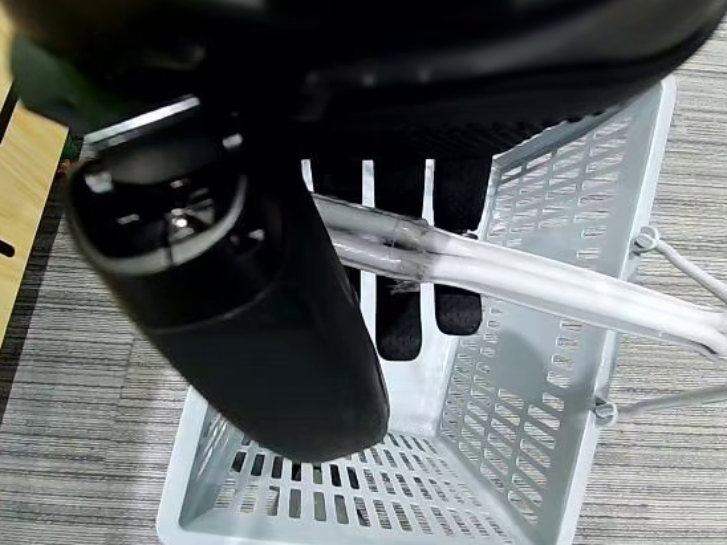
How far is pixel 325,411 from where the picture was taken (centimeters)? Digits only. 8.1
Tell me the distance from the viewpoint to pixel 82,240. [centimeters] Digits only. 5.4
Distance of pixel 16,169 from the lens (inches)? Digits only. 21.7
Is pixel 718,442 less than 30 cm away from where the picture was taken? No.
